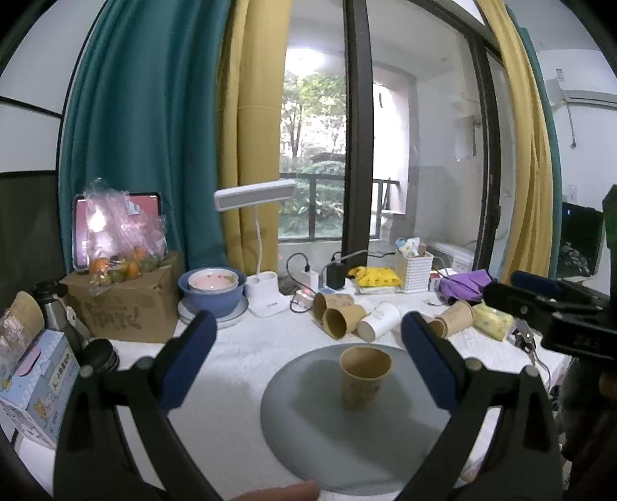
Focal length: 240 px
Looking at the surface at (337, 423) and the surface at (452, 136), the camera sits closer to the surface at (337, 423).
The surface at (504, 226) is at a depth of one hundred two centimetres.
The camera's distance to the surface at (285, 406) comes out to twenty-nine centimetres.
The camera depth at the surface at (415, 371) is thirty-five centimetres.
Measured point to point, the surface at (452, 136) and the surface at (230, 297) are one hundred seven centimetres apart.
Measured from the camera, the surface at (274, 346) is forty-four centimetres away.
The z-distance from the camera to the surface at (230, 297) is forty-eight centimetres.
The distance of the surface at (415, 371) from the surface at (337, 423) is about eighteen centimetres.
